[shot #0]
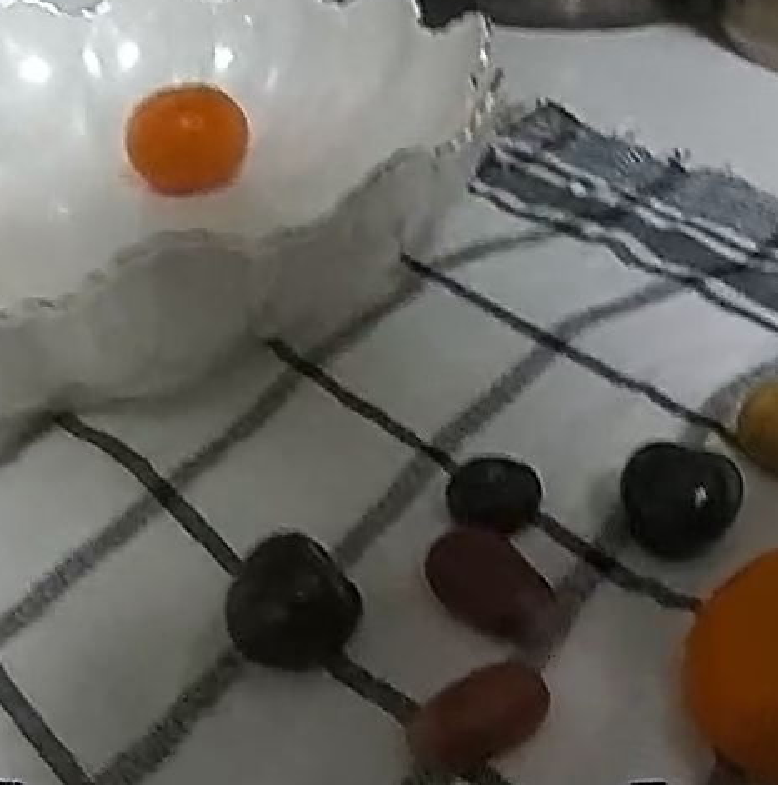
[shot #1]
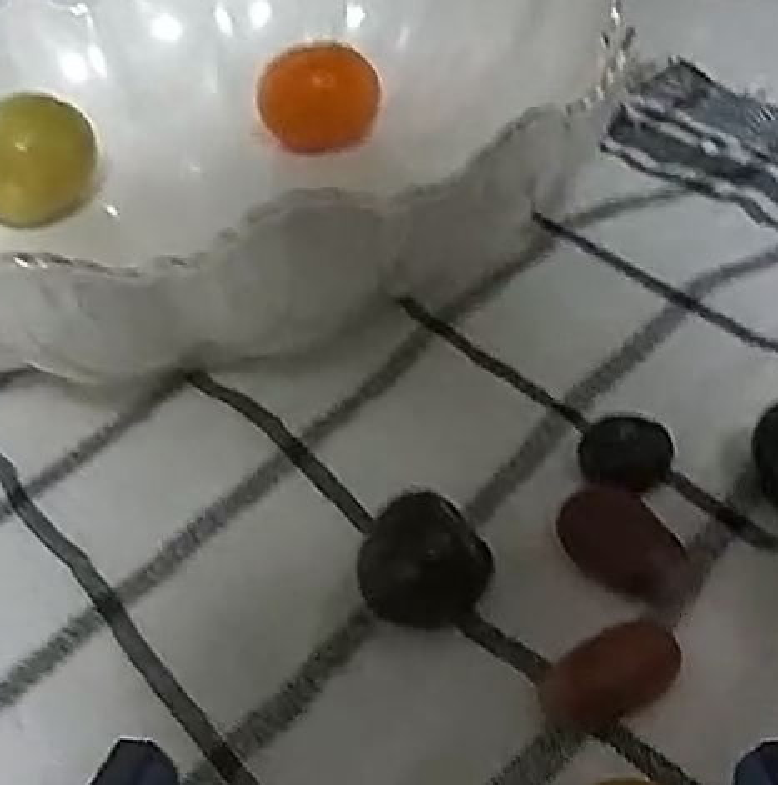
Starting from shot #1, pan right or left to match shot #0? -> right
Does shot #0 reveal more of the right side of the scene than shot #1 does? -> yes
